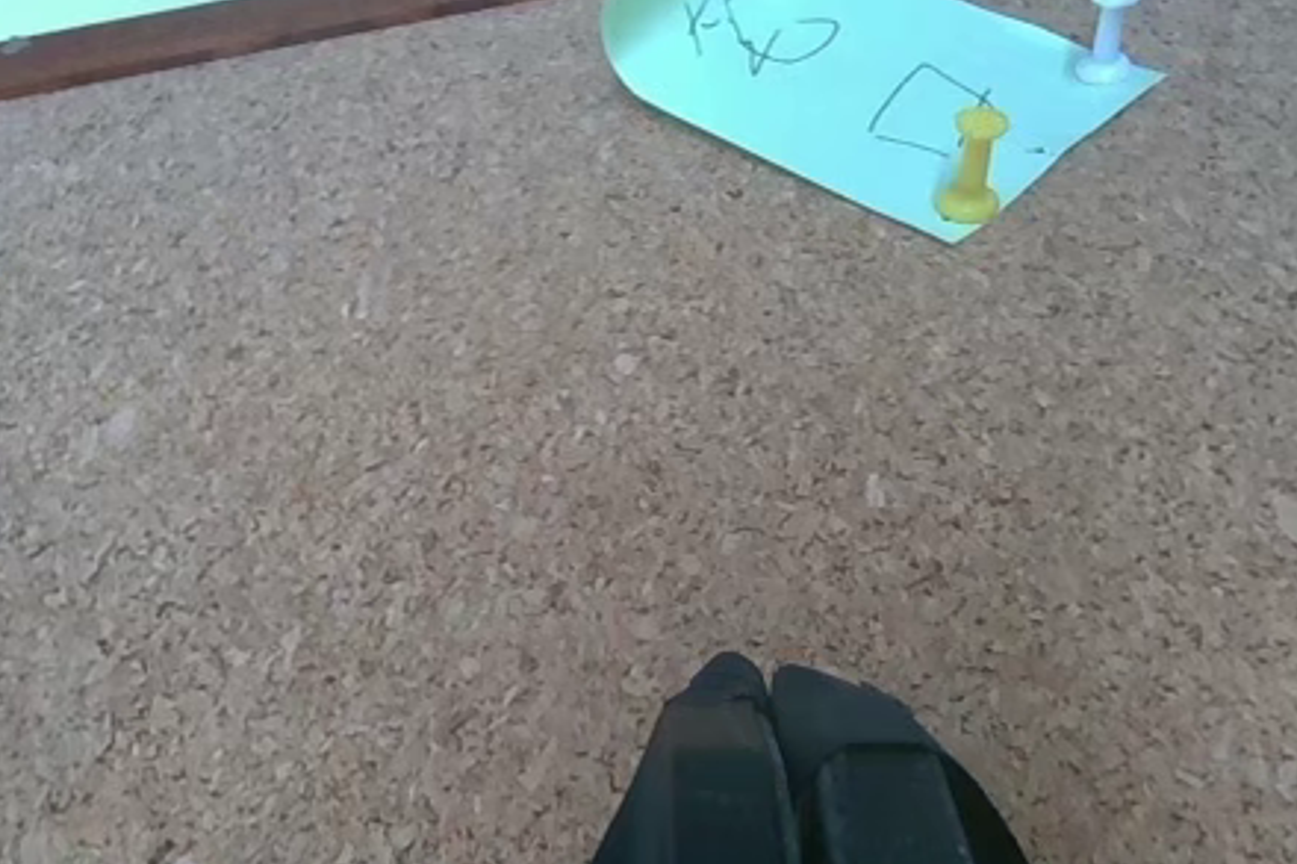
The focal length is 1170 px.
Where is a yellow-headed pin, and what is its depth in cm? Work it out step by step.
Location: (974, 160)
Edges: (964, 221), (977, 104)
Size in pixels = √((977 - 964)² + (221 - 104)²) = 118 px
Physical size ≈ 1.4 cm
Depth = focal length × physical size / size in pixels = 1170 × 1.4 / 118 = 13.9 cm
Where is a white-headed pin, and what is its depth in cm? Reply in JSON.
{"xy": [1112, 22], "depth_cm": 15.9}
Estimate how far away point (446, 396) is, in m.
0.140
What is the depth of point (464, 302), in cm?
15.1
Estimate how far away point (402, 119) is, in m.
0.182
